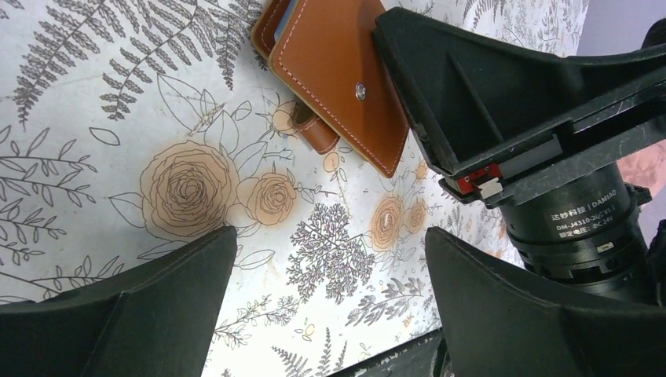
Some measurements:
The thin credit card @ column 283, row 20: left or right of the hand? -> Left
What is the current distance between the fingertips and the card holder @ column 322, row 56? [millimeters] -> Approximately 76 mm
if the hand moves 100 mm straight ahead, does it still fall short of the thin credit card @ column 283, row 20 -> Nope
